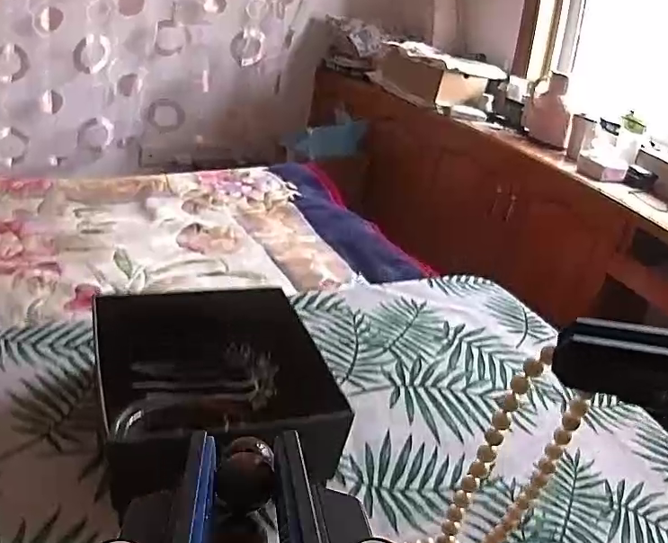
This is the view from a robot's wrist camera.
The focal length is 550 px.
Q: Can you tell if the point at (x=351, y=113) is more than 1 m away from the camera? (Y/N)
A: Y
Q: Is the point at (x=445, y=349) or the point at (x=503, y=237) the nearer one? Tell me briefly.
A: The point at (x=445, y=349) is closer.
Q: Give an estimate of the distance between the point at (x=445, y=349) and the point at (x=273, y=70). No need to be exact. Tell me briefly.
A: Roughly 2.0 m in a straight line.
